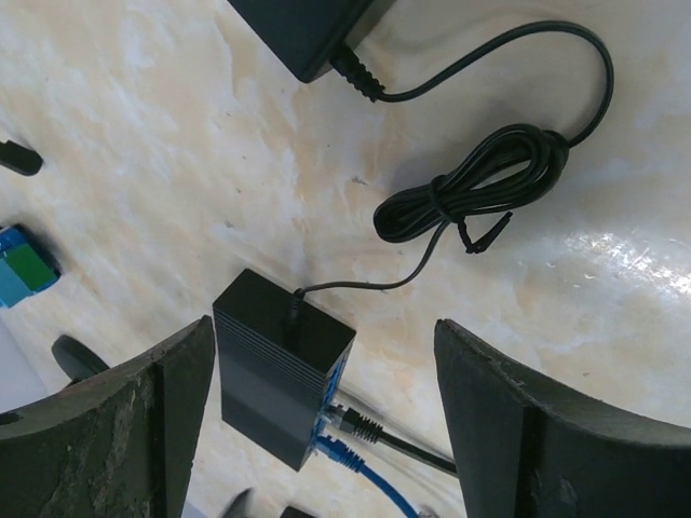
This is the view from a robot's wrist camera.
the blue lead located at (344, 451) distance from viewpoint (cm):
29
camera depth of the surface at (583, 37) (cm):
11
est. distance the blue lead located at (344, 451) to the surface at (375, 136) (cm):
21
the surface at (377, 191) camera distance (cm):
17
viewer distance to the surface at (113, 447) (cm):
8
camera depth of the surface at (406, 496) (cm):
31
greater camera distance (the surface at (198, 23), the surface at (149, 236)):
surface at (149, 236)
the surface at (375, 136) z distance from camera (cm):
15
